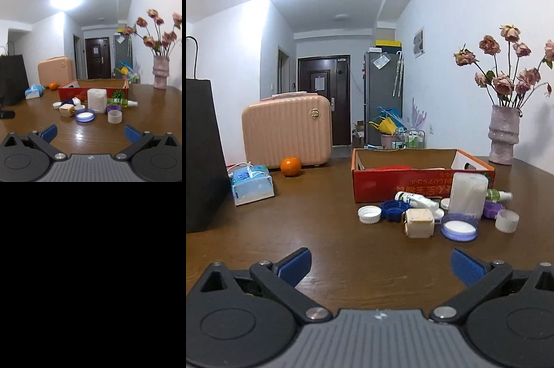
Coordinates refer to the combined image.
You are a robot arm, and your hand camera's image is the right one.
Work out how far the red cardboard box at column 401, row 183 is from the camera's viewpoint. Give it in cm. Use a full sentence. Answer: The red cardboard box at column 401, row 183 is at a depth of 43.9 cm.
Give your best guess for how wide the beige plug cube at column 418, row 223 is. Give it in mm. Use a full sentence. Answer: Measured across, the beige plug cube at column 418, row 223 comes to 47 mm.
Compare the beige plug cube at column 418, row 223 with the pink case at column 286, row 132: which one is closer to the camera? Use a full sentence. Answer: For the beige plug cube at column 418, row 223 versus the pink case at column 286, row 132, closer to the camera is the beige plug cube.
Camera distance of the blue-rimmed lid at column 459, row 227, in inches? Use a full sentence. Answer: The blue-rimmed lid at column 459, row 227 is at a depth of 13.8 in.
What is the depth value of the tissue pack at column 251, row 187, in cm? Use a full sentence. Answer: In camera coordinates, the tissue pack at column 251, row 187 has a depth of 43.1 cm.
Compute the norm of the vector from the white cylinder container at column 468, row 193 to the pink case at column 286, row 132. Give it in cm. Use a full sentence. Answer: A string stretched from the white cylinder container at column 468, row 193 to the pink case at column 286, row 132 would measure 55.1 cm.
